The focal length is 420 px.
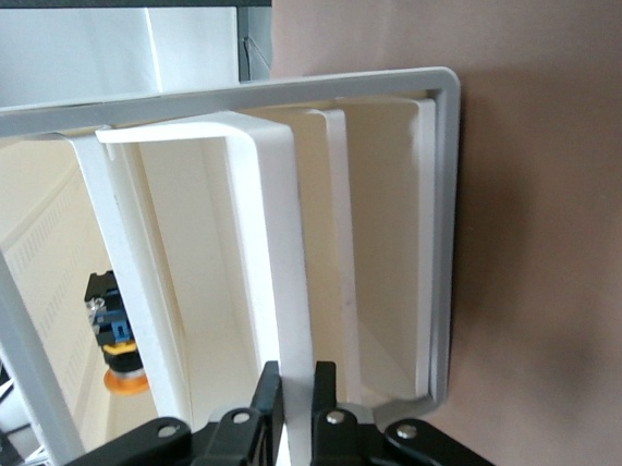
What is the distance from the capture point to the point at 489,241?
10.94 inches

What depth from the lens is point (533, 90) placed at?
22.6 cm

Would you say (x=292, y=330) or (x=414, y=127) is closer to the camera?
(x=292, y=330)

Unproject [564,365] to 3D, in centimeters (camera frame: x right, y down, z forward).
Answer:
(14.6, 7.6, 23.4)

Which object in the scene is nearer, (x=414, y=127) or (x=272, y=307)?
(x=272, y=307)

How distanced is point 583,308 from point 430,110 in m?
0.149

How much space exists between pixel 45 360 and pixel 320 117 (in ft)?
0.719

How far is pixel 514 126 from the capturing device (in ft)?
0.794

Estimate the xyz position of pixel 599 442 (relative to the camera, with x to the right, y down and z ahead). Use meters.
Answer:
(0.157, 0.114, 0.220)

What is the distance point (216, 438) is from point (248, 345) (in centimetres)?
30.3

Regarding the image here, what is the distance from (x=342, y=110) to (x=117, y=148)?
128 mm

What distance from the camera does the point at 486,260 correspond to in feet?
0.934

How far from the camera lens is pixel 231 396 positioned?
39.7 cm

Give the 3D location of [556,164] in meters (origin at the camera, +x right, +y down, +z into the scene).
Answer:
(0.130, -0.036, 0.219)

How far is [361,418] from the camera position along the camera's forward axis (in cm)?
13.6

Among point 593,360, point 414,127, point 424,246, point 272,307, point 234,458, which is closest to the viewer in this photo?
point 234,458

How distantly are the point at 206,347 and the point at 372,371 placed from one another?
18.8 centimetres

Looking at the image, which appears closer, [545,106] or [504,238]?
[545,106]

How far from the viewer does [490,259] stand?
280 mm

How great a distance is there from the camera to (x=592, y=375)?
21.7 centimetres

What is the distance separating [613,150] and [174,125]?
19.5cm

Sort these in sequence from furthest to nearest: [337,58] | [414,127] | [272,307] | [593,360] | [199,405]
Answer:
[337,58], [199,405], [414,127], [593,360], [272,307]

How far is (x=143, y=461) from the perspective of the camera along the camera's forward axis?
3.95 inches
